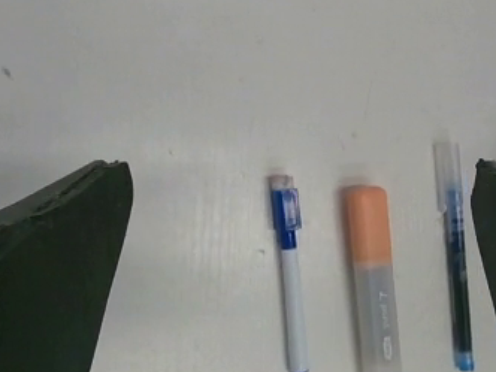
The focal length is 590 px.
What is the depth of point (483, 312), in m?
0.375
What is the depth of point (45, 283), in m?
0.102
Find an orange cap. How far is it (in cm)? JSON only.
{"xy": [368, 224], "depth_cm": 33.3}
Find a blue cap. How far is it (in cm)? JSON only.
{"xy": [289, 211], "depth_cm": 32.5}
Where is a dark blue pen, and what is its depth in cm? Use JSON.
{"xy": [457, 256], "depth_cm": 36.7}
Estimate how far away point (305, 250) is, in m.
0.335
